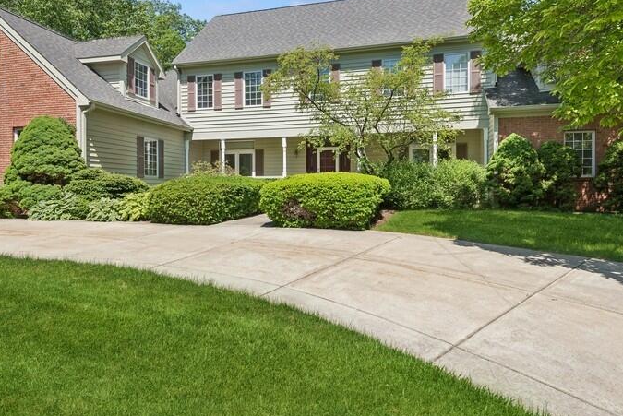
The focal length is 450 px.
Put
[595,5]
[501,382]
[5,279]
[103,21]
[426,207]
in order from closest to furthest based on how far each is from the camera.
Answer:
[501,382]
[5,279]
[595,5]
[426,207]
[103,21]

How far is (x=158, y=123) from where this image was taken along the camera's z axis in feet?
57.6

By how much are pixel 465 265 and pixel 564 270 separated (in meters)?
1.33

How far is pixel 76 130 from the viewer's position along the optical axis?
14004 mm

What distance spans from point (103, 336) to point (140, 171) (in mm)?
14785

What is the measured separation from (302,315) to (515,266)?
12.8ft

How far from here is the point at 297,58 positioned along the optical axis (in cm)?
1342

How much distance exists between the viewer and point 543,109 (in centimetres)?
1463

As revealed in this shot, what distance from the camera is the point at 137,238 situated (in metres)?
8.89

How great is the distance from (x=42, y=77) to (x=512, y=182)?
1516cm

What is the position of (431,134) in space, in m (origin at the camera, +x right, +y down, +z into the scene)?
(3.56, -2.21, 13.57)

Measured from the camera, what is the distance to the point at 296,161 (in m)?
20.8

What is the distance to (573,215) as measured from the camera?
1161 centimetres

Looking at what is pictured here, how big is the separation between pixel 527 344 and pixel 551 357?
0.26m

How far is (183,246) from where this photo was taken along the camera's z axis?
7913 millimetres

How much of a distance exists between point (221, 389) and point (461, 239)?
698 centimetres

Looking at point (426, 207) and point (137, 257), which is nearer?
point (137, 257)

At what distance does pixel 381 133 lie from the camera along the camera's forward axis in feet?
48.3

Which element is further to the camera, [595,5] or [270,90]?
[270,90]

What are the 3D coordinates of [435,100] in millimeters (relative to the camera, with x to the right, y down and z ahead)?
(3755, -3304, 13839)

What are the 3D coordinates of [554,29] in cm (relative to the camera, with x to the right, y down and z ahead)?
(386, -284, 727)

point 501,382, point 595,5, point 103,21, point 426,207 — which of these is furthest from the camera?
point 103,21

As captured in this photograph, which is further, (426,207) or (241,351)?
(426,207)
